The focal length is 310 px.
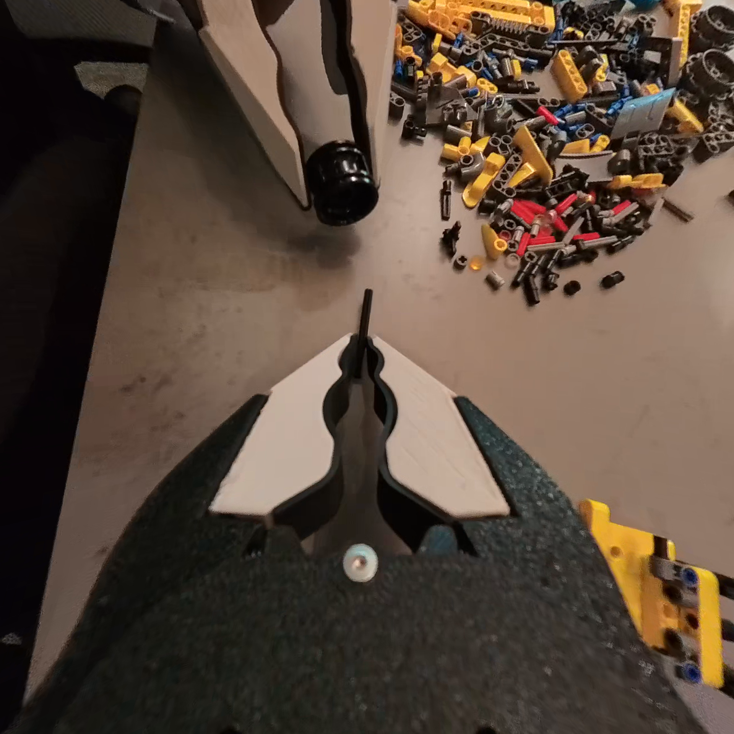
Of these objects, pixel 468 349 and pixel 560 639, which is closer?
pixel 560 639

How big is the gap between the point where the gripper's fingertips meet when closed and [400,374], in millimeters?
51

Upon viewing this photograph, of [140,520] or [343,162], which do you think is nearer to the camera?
[140,520]

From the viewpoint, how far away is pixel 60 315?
143mm

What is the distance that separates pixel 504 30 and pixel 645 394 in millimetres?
262

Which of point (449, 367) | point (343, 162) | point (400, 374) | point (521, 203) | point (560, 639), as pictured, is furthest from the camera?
point (521, 203)

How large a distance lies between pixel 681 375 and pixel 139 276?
0.970 ft

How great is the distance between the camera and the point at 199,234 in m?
0.167

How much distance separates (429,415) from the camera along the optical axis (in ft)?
0.289

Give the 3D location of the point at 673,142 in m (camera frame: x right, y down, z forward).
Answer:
(0.208, -0.153, 0.209)

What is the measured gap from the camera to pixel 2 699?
0.137m

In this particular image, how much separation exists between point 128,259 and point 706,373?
0.320 metres

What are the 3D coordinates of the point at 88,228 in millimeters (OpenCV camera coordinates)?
(-142, -70, 156)

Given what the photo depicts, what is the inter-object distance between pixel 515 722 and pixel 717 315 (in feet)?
0.822

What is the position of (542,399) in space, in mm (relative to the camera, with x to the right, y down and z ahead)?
(92, 17, 161)

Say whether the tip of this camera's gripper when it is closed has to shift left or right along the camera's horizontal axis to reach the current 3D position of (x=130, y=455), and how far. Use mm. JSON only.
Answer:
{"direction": "left", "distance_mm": 105}

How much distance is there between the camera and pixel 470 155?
18.5 cm

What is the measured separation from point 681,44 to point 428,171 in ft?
0.691

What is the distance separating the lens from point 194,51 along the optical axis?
7.77 inches

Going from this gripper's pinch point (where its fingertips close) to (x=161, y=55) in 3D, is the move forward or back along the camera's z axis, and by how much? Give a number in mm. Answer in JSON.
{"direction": "forward", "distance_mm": 41}

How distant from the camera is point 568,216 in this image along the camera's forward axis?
184 millimetres

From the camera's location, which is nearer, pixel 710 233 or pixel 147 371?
pixel 147 371

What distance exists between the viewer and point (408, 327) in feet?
0.540

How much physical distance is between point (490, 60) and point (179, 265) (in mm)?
244

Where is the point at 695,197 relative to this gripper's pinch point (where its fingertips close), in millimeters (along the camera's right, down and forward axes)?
(218, -98, 52)

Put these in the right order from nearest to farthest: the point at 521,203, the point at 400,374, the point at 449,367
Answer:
the point at 400,374
the point at 449,367
the point at 521,203

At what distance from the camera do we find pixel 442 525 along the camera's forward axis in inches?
2.54
